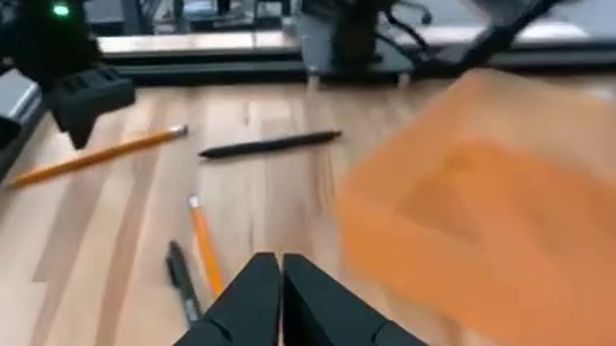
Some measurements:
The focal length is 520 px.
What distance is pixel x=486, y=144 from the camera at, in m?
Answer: Approx. 0.535 m.
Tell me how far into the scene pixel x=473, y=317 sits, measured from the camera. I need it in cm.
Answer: Approx. 34.0 cm.
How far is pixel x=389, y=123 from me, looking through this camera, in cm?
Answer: Approx. 57.3 cm.
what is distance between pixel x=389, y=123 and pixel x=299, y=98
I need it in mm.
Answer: Approx. 111 mm.
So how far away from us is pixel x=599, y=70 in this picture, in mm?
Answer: Approx. 689 mm.
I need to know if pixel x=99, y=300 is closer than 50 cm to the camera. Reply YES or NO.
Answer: YES.
